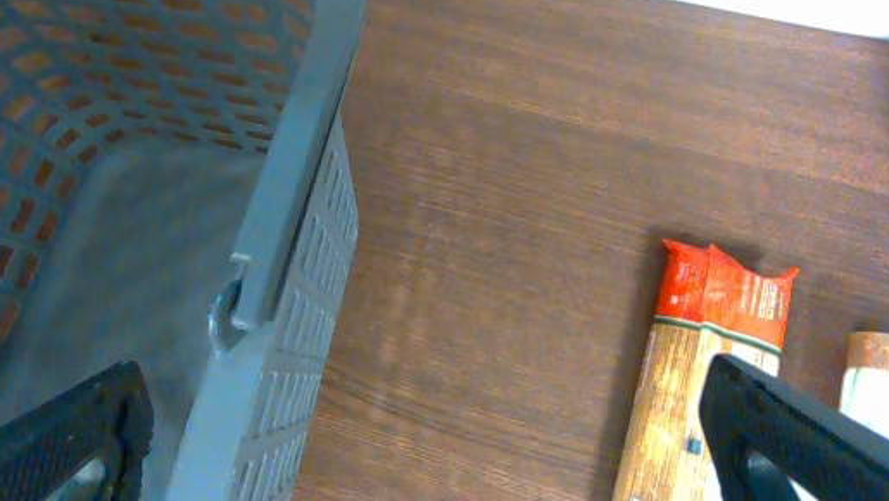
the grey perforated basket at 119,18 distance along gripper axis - 25.2 centimetres
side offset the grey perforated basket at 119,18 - left 17.4 centimetres
